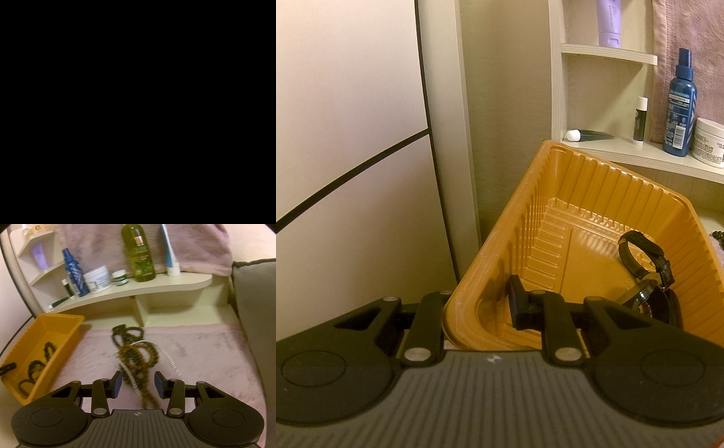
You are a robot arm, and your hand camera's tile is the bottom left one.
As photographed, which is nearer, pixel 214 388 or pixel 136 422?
pixel 136 422

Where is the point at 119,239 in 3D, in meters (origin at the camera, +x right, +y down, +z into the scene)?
(-0.042, -0.248, 0.234)

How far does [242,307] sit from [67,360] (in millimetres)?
427

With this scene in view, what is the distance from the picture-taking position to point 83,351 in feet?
1.016

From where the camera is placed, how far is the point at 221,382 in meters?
0.162

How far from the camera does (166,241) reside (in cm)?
19.0

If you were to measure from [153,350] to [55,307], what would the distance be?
1.210 ft

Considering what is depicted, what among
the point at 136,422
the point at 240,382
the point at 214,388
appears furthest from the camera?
the point at 240,382

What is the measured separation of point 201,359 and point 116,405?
0.527 feet

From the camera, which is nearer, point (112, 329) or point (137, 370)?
point (137, 370)

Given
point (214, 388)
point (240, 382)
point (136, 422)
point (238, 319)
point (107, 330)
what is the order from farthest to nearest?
point (107, 330), point (238, 319), point (240, 382), point (214, 388), point (136, 422)

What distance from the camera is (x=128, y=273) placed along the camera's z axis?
30.0cm

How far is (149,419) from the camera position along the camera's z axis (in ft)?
0.171

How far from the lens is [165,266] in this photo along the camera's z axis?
26.1cm

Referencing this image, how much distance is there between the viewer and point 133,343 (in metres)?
0.268

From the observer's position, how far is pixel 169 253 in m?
0.209

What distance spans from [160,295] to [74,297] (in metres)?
0.269

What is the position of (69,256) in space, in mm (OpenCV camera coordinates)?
(-182, -235, 255)

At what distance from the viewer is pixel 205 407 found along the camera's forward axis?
0.055m

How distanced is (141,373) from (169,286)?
0.165 m

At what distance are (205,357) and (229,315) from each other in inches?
6.41

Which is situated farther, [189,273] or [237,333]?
[189,273]

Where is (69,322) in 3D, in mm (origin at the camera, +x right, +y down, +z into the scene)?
(-203, -63, 347)
